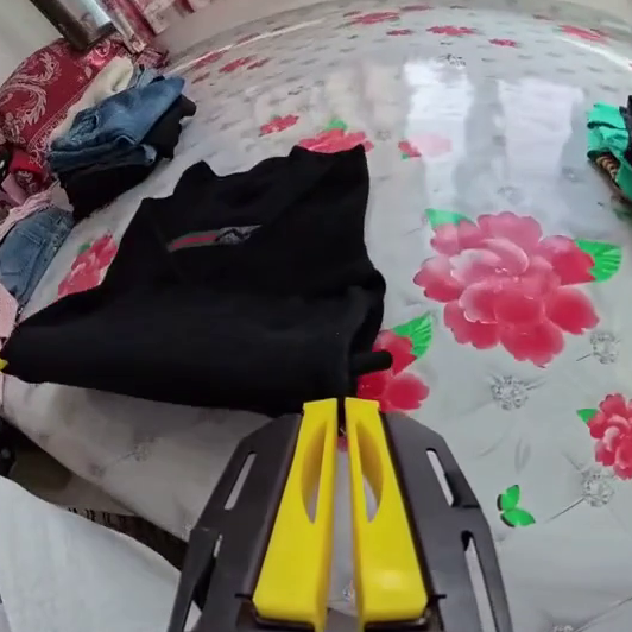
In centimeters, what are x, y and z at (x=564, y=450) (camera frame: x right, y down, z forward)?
(23.5, 11.0, 24.1)

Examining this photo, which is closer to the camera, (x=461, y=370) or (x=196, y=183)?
(x=461, y=370)

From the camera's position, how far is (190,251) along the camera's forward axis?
506 millimetres

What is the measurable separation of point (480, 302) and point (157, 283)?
0.453 m

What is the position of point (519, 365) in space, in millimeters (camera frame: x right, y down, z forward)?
(206, 39, 299)

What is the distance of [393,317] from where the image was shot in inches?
14.54

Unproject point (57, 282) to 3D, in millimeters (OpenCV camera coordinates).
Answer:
(-661, -131, 733)

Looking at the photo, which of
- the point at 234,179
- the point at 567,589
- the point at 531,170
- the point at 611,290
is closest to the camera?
the point at 567,589

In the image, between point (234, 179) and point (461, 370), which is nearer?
point (461, 370)

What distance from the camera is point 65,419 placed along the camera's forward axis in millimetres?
465

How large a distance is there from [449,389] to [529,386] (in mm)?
82

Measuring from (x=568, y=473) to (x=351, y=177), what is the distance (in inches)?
18.34

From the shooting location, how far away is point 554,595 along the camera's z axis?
17.2cm

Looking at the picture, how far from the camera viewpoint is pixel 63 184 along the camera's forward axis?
2.633ft

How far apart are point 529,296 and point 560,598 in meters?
0.311

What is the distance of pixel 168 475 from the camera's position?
0.349m

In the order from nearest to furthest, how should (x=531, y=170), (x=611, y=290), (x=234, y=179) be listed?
(x=611, y=290) < (x=531, y=170) < (x=234, y=179)

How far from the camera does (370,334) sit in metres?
0.353

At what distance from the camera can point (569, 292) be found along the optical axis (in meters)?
0.322

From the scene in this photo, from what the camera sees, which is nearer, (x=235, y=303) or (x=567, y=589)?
(x=567, y=589)

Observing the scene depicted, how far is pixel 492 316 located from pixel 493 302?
1.9 cm

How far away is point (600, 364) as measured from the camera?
27.0 centimetres

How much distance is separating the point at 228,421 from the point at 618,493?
0.419 m
